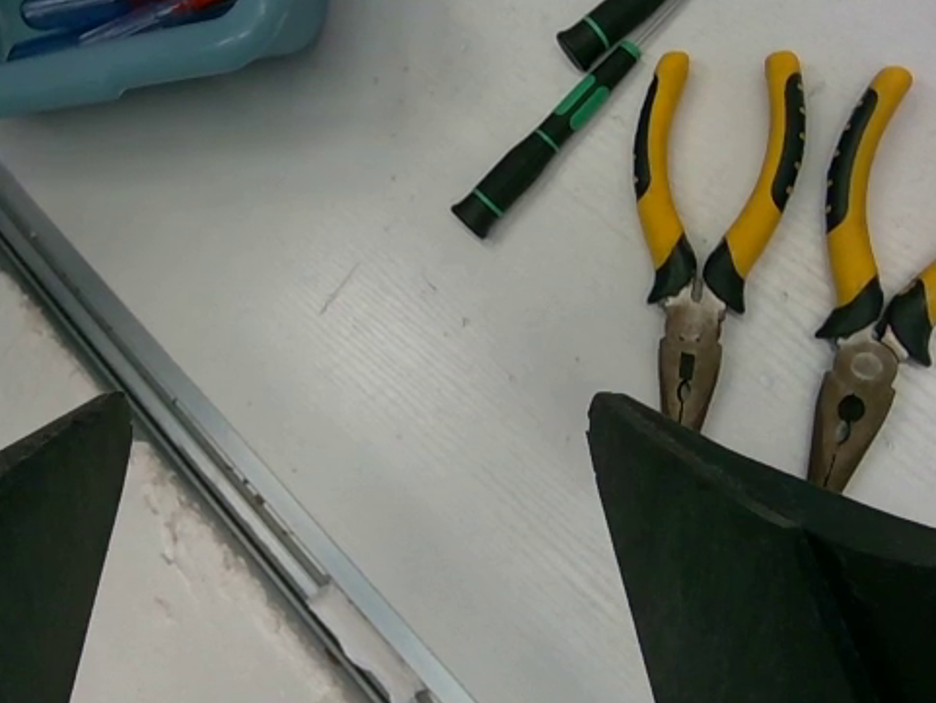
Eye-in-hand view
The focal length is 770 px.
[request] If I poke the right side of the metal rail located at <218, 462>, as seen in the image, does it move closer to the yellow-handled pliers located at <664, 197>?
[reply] no
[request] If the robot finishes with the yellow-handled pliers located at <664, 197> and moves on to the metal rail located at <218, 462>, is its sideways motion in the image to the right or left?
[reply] left
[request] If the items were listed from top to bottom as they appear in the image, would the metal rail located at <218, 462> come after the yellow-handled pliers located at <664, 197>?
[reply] yes
